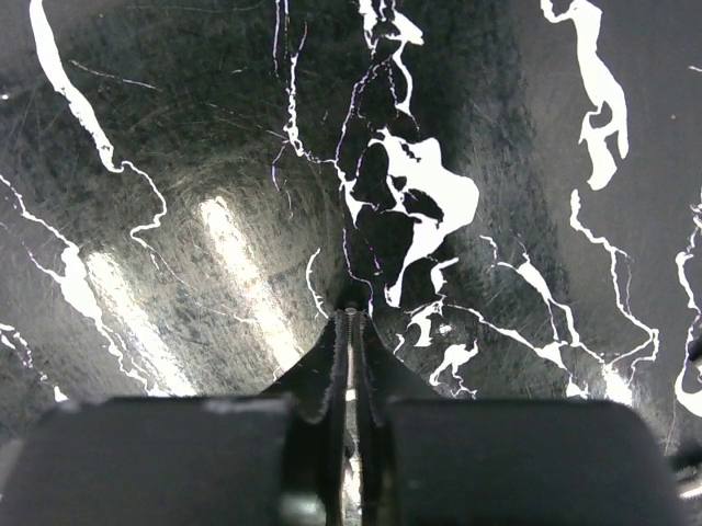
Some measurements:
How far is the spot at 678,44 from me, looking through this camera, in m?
0.115
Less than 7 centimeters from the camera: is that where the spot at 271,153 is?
no
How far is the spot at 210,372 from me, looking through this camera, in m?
0.163
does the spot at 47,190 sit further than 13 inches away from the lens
no
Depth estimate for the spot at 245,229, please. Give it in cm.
14.0
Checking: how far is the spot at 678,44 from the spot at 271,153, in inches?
4.6
